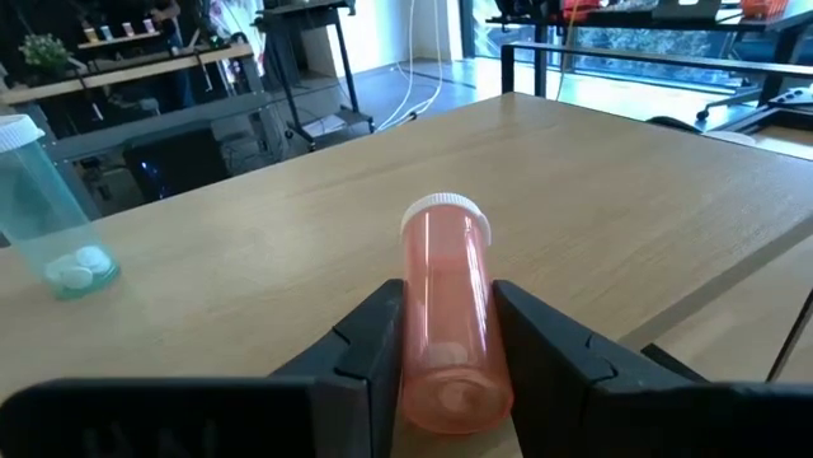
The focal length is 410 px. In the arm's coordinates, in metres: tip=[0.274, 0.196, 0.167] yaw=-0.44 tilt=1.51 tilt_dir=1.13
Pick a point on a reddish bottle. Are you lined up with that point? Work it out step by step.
Reddish bottle: at (442, 255)
Going straight down, the gripper lands at: (447, 305)
Offset right in the image ≈ 0.000 m
Offset up in the image ≈ 0.007 m
Image right, in the arm's axes = (cos(yaw), sin(yaw)) = (cos(-0.44), sin(-0.44)) = (0.905, -0.426)
Image up, in the arm's axes = (-sin(yaw), cos(yaw)) = (0.426, 0.905)
Move = offset right × image right + offset up × image up = 0.000 × (0.905, -0.426) + 0.007 × (0.426, 0.905) = (0.003, 0.006) m
New position = tip + move = (0.274, 0.196) + (0.003, 0.006) = (0.277, 0.202) m
Distance to move = √(0.003² + 0.006²) = 0.007 m
Lined up (within 0.02 m)? 0.007 < 0.02, so yes
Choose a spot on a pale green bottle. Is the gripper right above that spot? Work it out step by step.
Pale green bottle: at (52, 209)
Going straight down, the gripper lands at: (447, 305)
Offset right in the image ≈ -0.130 m
Offset up in the image ≈ 0.036 m
Image right, in the arm's axes = (cos(yaw), sin(yaw)) = (cos(-0.44), sin(-0.44)) = (0.905, -0.426)
Image up, in the arm's axes = (-sin(yaw), cos(yaw)) = (0.426, 0.905)
Move = offset right × image right + offset up × image up = -0.130 × (0.905, -0.426) + 0.036 × (0.426, 0.905) = (-0.102, 0.088) m
New position = tip + move = (0.274, 0.196) + (-0.102, 0.088) = (0.172, 0.284) m
Distance to move = √((-0.102)² + 0.088²) = 0.135 m
Lined up (within 0.02 m)? 0.135 ≥ 0.02, so no
